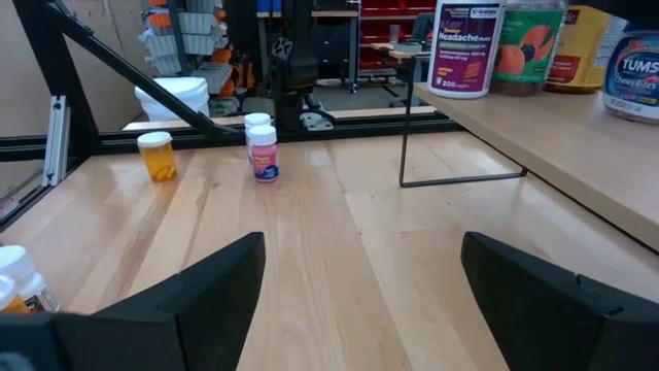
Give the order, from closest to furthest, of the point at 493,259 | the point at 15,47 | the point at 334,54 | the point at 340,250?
1. the point at 493,259
2. the point at 340,250
3. the point at 15,47
4. the point at 334,54

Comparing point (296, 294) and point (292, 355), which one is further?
point (296, 294)

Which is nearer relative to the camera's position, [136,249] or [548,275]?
[548,275]

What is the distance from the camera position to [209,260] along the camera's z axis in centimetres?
8.2

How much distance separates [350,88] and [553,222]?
12.675 feet

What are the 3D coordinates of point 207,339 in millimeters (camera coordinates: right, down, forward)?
(-25, 31, 68)

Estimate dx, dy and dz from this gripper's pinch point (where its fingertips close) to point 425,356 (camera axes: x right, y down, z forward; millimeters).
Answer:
(61, 109, 140)

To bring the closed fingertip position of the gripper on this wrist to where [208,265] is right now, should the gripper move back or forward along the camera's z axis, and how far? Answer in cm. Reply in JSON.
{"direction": "back", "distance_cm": 3.1}

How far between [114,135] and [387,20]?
4049 mm

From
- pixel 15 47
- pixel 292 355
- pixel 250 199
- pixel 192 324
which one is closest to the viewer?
pixel 192 324

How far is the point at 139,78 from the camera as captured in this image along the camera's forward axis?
54.1 centimetres

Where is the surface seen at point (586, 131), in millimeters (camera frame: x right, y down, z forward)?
(201, -44, 259)

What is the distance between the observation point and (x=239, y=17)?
3672 mm

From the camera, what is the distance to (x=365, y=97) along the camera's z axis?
151.76 inches

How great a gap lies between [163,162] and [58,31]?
255 millimetres

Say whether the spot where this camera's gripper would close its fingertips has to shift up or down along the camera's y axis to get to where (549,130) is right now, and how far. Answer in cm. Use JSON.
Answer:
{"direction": "up", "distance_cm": 6.4}

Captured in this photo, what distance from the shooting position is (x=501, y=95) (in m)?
0.359

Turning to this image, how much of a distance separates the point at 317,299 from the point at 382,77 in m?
4.123

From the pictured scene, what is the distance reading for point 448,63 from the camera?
0.334 m

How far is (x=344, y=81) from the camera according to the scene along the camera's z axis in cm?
419.1

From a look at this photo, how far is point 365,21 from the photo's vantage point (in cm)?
395.9

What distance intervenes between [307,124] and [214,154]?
0.182m

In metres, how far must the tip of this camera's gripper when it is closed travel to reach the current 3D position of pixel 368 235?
0.277

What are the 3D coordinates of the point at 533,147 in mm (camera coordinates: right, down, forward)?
(142, -28, 231)

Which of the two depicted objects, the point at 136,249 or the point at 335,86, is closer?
the point at 136,249

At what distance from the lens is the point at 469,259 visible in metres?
0.102

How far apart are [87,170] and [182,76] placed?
2.160 meters
